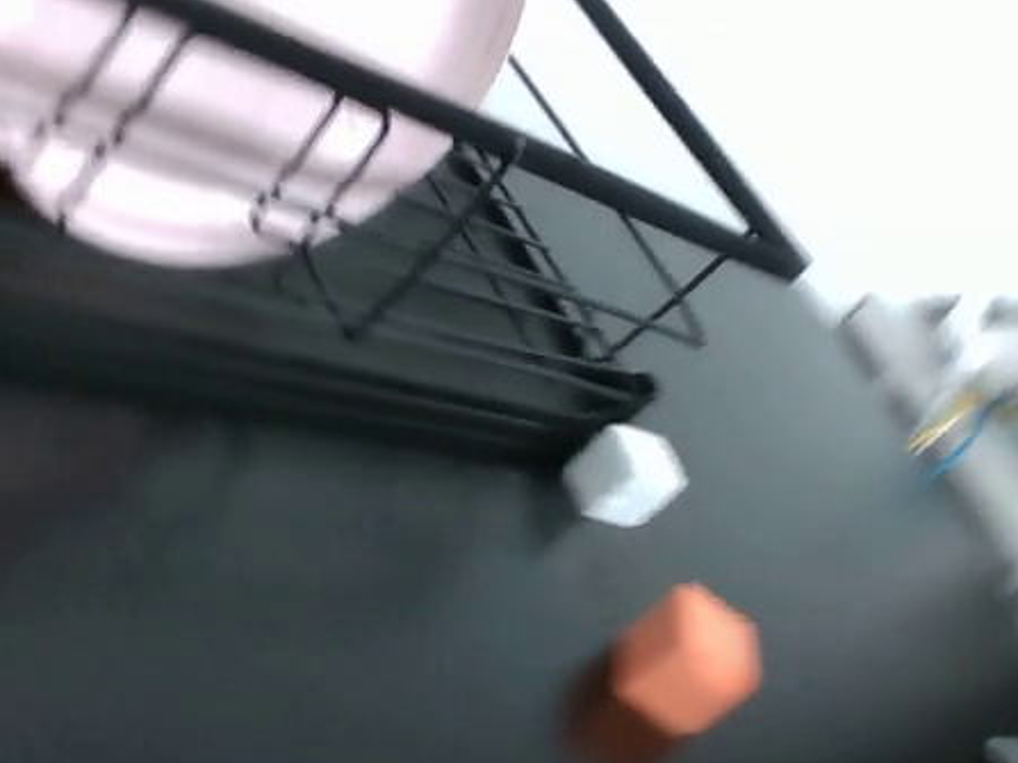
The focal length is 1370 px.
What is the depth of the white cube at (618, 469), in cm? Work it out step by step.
True size ~ 4.5 cm
Opposite edges: (590, 441), (659, 510)
Apparent size = sqrt((659 - 590)**2 + (510 - 441)**2) = 98 px
Distance from the camera = focal length * true size / apparent size = 1370 * 4.5 / 98 = 62.9 cm
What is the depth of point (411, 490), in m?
0.521
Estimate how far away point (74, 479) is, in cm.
39.8
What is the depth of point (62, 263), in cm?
45.2
